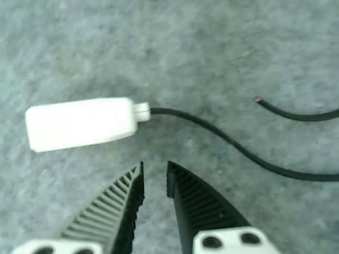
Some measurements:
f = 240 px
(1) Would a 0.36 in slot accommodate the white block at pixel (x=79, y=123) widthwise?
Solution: no
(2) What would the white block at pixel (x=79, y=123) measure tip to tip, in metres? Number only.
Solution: 0.059
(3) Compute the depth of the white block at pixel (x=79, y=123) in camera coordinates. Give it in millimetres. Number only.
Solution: 113
